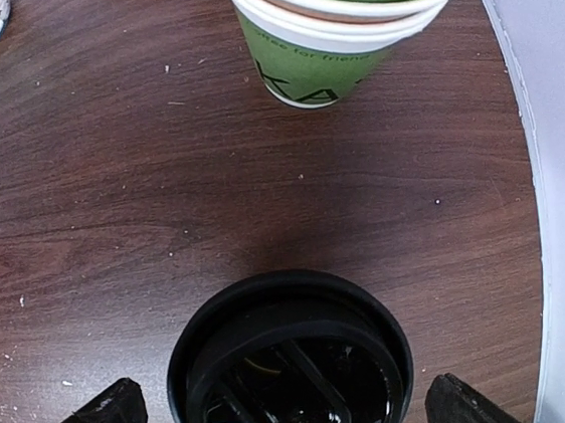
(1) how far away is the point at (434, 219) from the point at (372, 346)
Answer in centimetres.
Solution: approximately 13.6 centimetres
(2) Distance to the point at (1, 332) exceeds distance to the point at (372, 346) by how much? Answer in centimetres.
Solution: approximately 9.8 centimetres
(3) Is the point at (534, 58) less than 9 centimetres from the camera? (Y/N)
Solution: N
